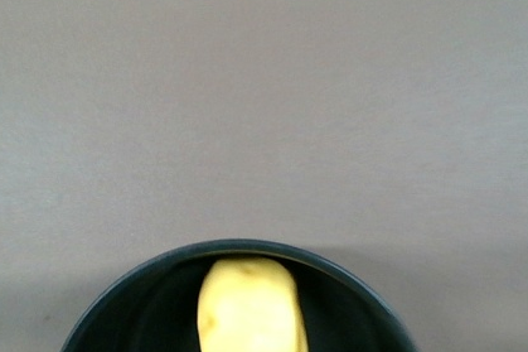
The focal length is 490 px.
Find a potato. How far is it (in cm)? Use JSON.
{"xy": [252, 337], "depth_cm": 23.8}
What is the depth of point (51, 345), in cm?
29.9
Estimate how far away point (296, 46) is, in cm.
29.4
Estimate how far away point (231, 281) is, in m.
0.246
